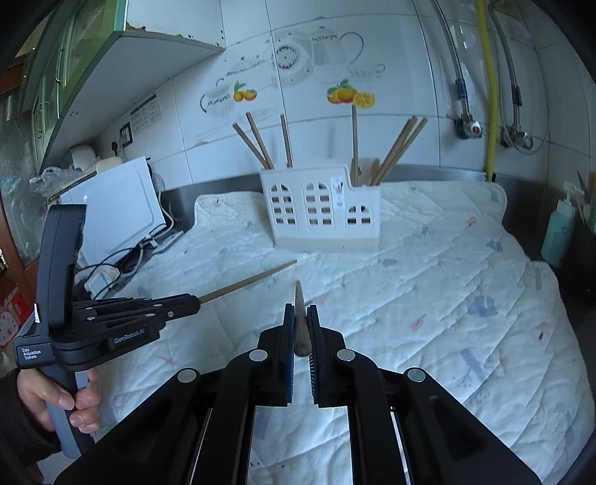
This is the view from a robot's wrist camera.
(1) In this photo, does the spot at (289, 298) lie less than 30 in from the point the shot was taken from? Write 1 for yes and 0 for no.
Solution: 1
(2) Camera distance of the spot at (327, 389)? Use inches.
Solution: Looks like 2.6 in.
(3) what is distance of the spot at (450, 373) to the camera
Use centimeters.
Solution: I'd say 15.5 cm.
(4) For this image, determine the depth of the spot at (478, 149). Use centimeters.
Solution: Depth: 33.7 cm.
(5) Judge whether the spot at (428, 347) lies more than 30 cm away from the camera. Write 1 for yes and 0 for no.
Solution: 0
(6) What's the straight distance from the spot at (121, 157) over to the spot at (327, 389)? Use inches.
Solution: Roughly 40.6 in.
